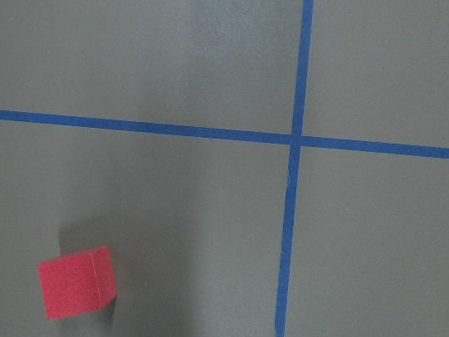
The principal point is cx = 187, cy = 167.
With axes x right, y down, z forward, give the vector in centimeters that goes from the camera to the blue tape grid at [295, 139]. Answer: [10.7, -2.7, 37.8]
